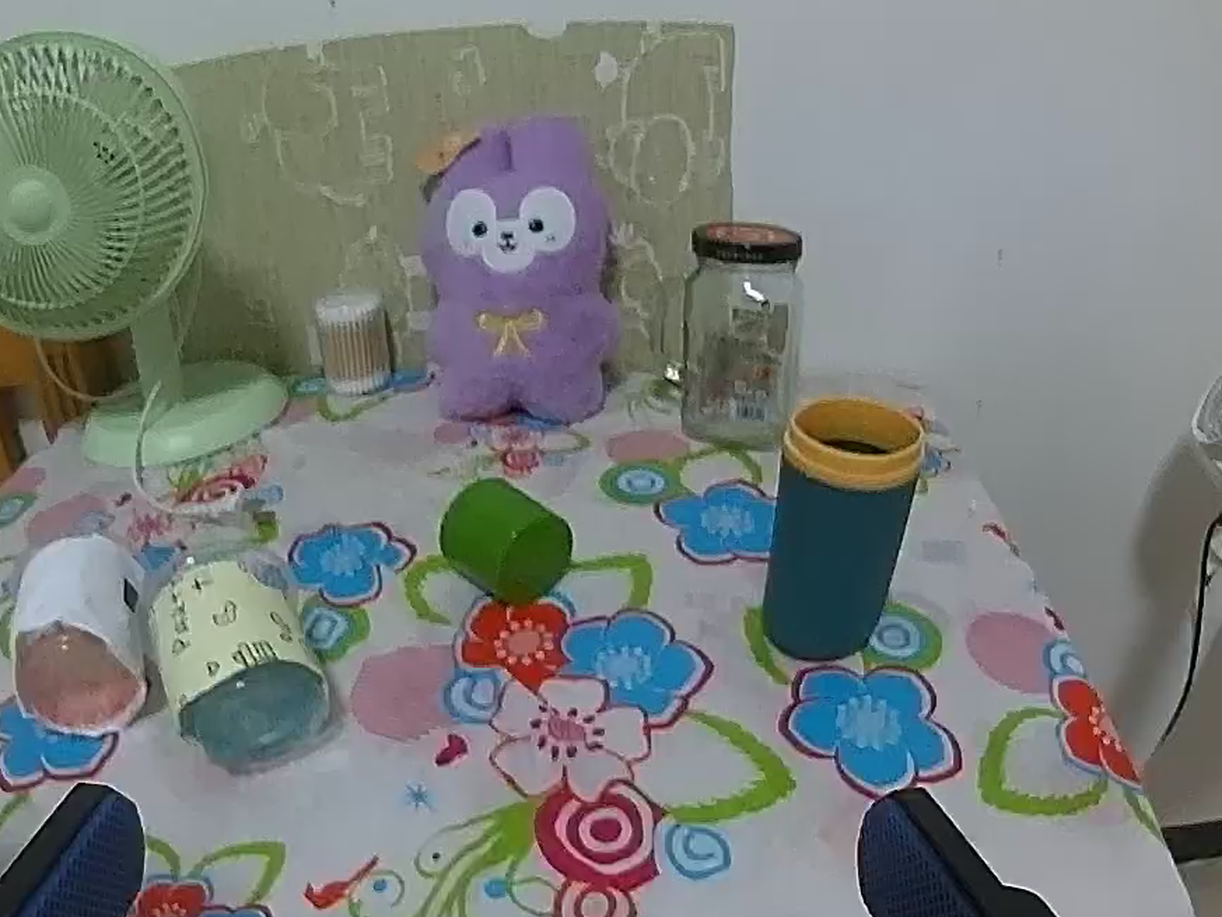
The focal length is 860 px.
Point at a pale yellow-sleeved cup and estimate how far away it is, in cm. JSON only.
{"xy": [241, 672], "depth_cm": 31.0}
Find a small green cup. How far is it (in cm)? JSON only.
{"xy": [507, 539], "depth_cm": 40.8}
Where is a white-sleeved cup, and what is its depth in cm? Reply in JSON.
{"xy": [76, 630], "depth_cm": 33.6}
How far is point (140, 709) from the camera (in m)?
0.38
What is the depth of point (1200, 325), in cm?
57.3
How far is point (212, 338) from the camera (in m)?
0.73
